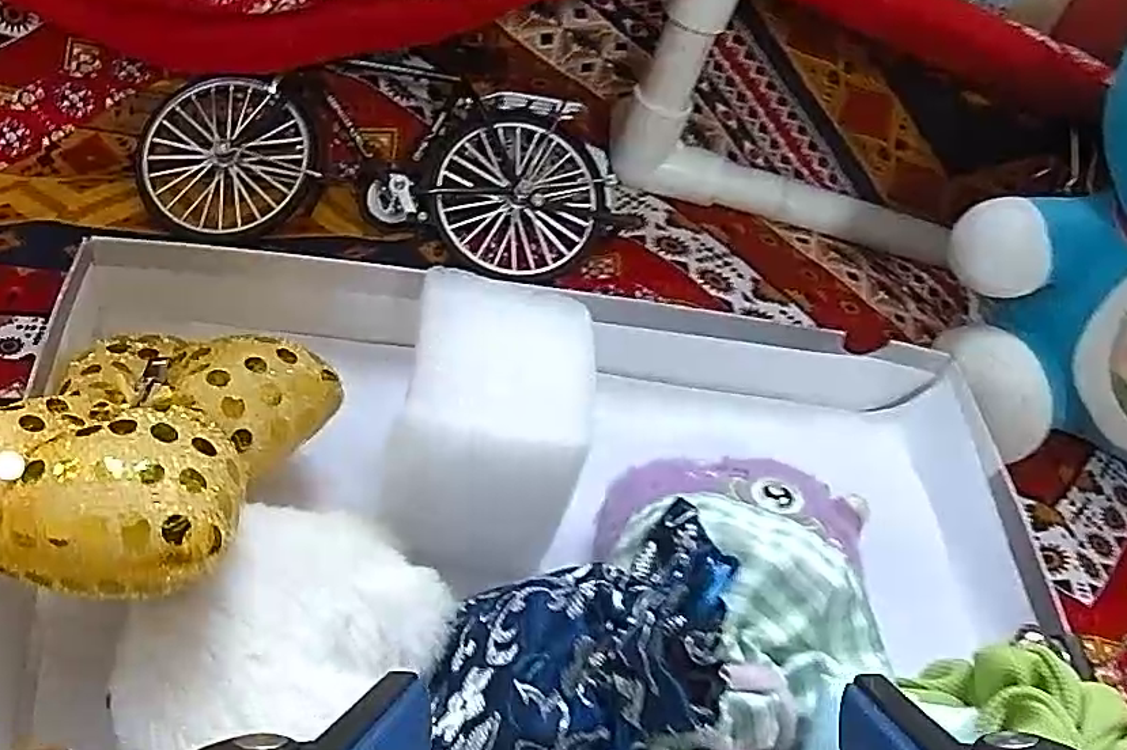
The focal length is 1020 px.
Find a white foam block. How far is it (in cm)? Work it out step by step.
Location: (492, 406)
Edges: (401, 417), (586, 457)
Size in the image = sqrt((586 - 401)^2 + (457 - 417)^2) = 189 px
Real size: about 4.5 cm
Depth = focal length * real size / size in the image = 1020 * 4.5 / 189 = 24.3 cm
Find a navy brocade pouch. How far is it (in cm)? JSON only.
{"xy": [583, 667], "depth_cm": 19.7}
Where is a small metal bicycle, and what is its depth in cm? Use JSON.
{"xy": [377, 162], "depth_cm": 35.5}
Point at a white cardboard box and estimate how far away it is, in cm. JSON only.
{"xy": [64, 678], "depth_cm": 21.4}
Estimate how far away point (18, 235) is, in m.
0.294
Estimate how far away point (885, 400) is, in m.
0.372
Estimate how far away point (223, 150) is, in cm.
33.1
